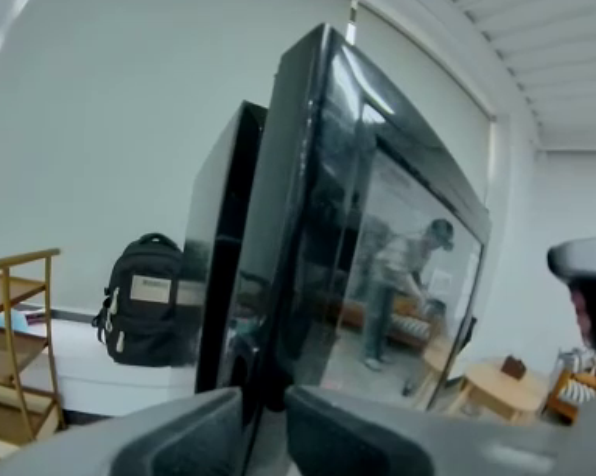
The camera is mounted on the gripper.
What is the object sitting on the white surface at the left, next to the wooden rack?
A black backpack
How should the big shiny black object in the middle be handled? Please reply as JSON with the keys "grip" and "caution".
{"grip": "Touch it gently at an edge and avoid pressing on the glossy front", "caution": "The shiny surface could scratch or smudge, so move slowly and don't knock it"}
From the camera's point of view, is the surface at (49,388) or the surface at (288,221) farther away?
the surface at (49,388)
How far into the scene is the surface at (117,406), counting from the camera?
0.607 m
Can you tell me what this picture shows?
A gripper's two dark fingers reach toward a large, glossy black appliance-like object that reflects a person in a cap, with a bag, a wooden rack and light wooden furniture around the room.
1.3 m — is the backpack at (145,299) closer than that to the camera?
yes
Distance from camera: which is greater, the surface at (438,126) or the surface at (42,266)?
the surface at (438,126)
